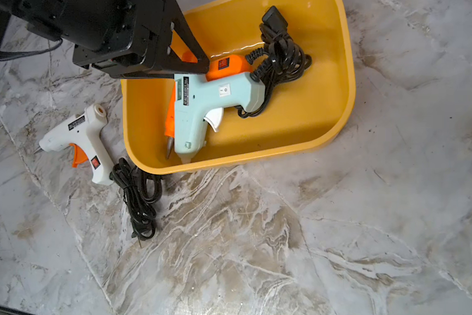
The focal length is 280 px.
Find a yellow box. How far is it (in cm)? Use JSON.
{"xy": [304, 116], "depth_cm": 31.2}
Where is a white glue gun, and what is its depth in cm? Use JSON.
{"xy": [78, 130], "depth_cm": 37.9}
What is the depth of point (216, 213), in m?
0.33
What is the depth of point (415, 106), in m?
0.28
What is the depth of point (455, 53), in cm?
28.1
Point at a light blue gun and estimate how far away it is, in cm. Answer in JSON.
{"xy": [202, 97], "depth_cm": 29.6}
